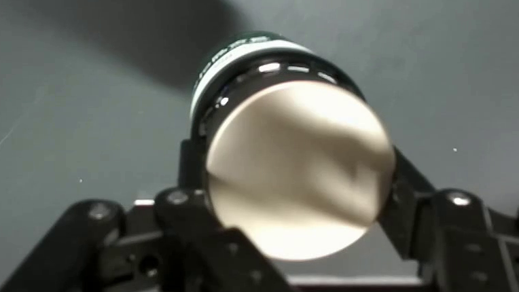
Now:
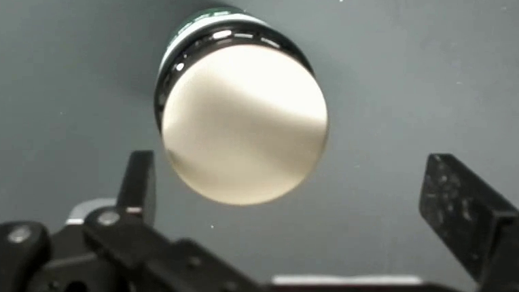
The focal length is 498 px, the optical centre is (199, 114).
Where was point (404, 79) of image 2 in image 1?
hidden
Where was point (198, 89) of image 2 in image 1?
moved
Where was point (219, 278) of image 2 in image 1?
on the gripper
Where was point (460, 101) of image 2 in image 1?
hidden
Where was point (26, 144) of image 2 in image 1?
out of view
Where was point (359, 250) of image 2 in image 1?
hidden
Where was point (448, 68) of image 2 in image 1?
[298, 40]
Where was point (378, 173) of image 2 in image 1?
hidden
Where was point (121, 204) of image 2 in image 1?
on the gripper
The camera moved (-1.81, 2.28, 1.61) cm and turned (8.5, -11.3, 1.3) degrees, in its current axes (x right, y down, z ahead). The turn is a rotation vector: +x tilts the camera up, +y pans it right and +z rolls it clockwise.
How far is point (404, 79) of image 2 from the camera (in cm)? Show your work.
Match in image 1: hidden, so can't triangulate
Depth by eye ≈ 28.0 cm
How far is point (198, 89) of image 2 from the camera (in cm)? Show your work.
Match in image 1: it moved, so can't triangulate
Depth by eye ≈ 16.5 cm
